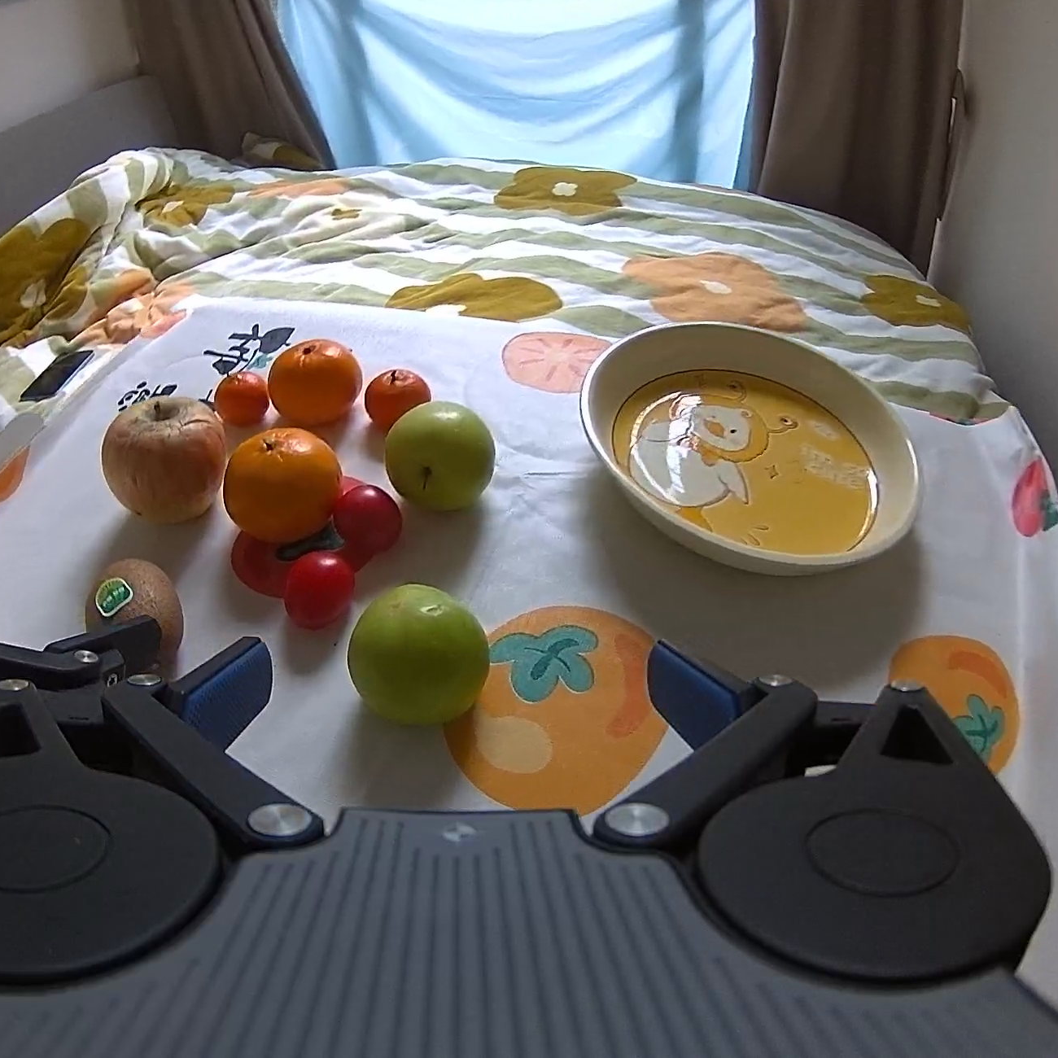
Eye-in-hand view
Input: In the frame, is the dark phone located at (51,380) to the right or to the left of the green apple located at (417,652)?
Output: left
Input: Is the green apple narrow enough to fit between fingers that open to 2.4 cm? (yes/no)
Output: no
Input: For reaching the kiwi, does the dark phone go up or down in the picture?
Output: down
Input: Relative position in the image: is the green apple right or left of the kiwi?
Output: right
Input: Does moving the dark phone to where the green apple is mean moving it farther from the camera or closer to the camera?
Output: closer
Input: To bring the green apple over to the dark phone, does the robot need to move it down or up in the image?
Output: up
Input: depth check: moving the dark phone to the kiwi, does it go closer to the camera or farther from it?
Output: closer
